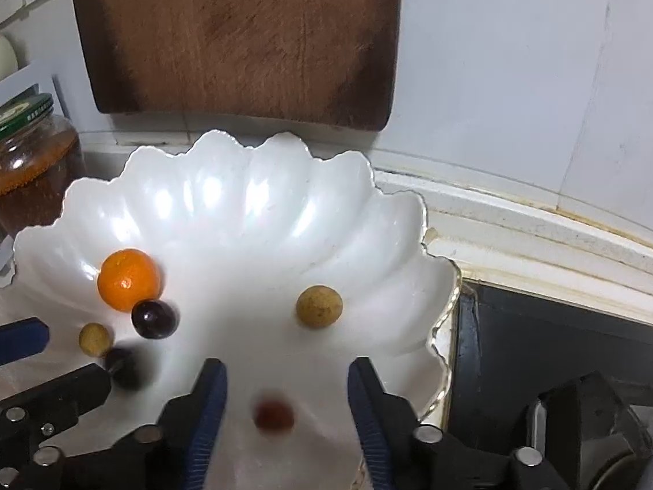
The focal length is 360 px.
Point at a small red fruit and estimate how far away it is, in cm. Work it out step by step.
Position in the image: (274, 417)
Opposite edges: (252, 413), (295, 413)
Size in the image = 295 - 252 = 43 px
True size ≈ 2.3 cm
Distance = focal length × true size / size in the image = 360 × 2.3 / 43 = 19.3 cm
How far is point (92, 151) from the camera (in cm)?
35.2
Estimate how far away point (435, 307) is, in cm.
16.3
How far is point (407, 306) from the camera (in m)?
0.190
